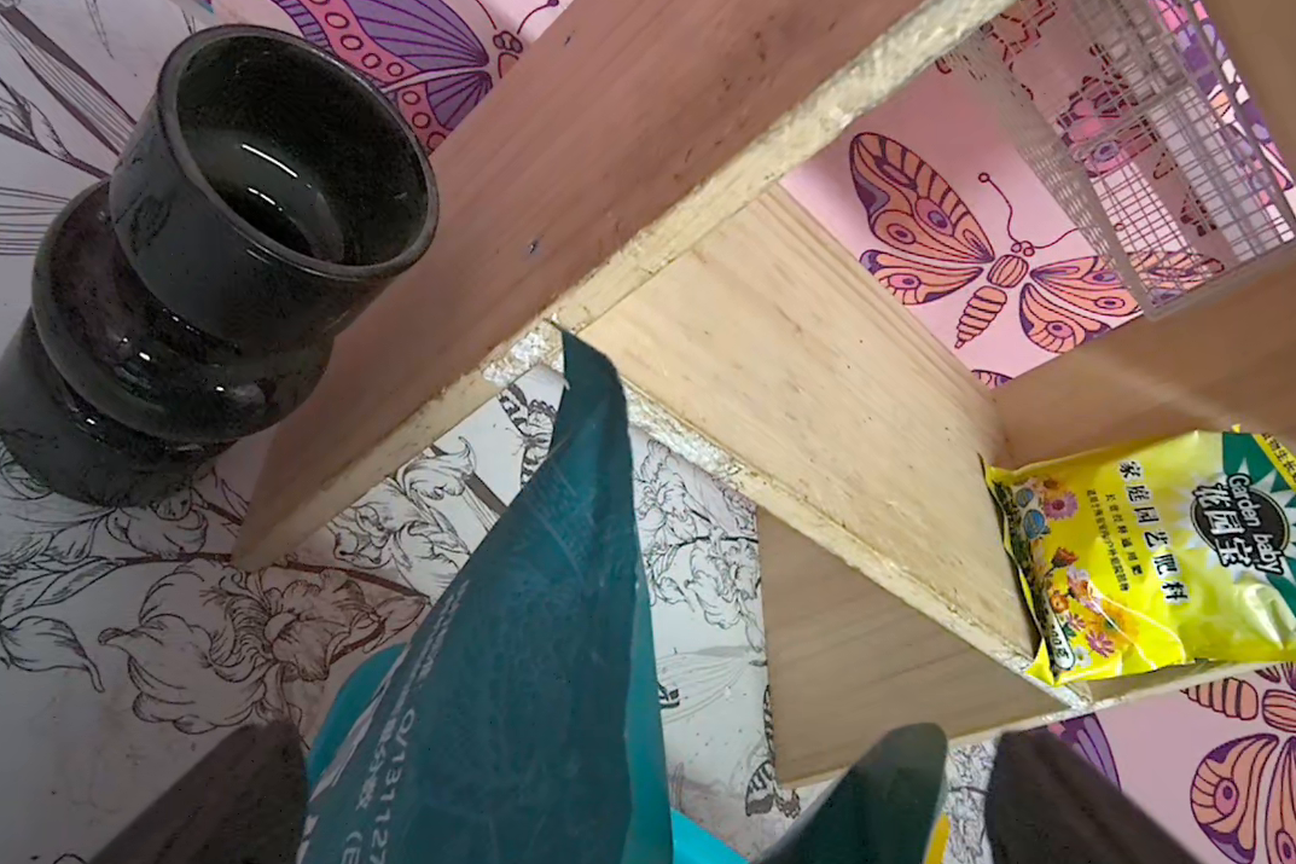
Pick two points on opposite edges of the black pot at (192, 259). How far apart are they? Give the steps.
True span ~ 19.1 cm
Edge pixels: (63, 492), (353, 72)
Span in pixels = sqrt((353 - 63)**2 + (492 - 72)**2) = 510 px
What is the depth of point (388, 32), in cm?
53.7
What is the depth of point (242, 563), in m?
0.354
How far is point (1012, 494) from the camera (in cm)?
46.3
